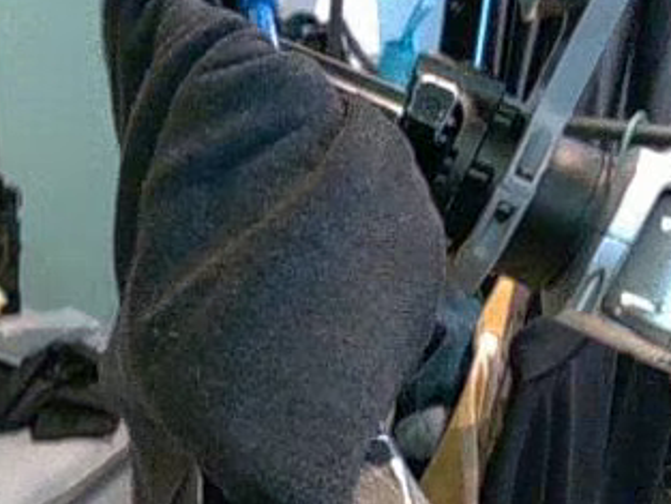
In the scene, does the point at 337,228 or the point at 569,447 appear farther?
the point at 569,447

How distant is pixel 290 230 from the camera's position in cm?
8.4

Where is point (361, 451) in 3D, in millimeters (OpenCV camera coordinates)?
(2, 17, 76)

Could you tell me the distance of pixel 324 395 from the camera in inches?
3.01

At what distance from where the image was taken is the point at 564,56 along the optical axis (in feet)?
0.888

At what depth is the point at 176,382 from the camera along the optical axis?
76 millimetres

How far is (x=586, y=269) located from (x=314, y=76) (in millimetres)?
203

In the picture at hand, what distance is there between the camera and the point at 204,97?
10.3cm

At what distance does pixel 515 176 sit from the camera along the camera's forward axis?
27.8 centimetres

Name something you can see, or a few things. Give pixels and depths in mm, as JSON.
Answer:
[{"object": "black cloth", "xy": [266, 230], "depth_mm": 84}]

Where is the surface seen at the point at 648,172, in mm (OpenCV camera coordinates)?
(98, -24, 288)

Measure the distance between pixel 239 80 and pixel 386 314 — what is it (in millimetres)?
35

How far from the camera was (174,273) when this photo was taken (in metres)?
0.091

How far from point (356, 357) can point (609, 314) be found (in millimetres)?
232

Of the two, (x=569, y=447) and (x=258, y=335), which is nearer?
(x=258, y=335)

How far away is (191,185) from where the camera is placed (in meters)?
0.097
